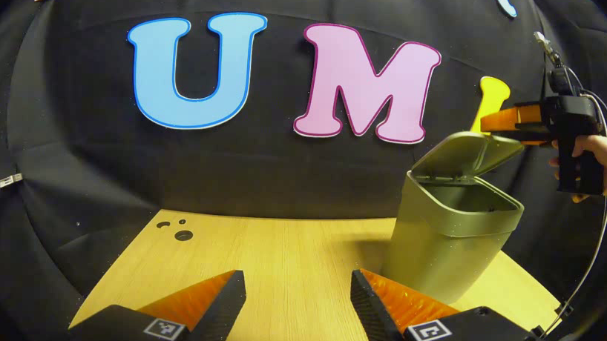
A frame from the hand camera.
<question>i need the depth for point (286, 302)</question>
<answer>40.3 centimetres.</answer>
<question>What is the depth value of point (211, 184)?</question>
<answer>61.0 centimetres.</answer>
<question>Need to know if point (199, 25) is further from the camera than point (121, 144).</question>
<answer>No.</answer>
